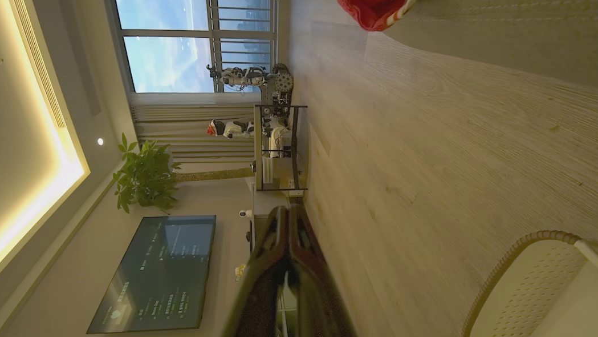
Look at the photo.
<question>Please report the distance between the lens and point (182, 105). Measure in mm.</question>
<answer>3857 mm.</answer>
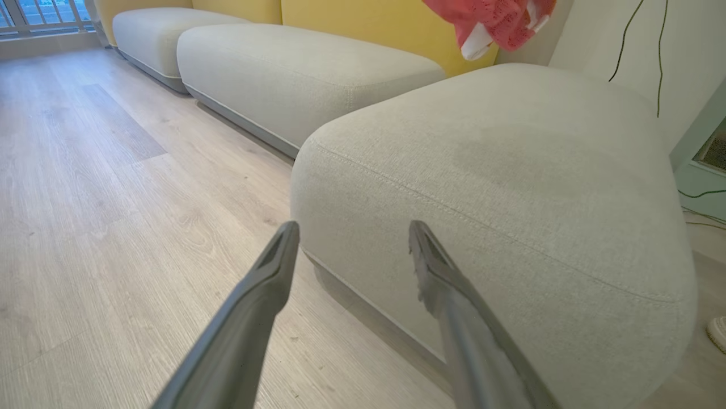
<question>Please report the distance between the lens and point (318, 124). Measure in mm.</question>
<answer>777 mm.</answer>
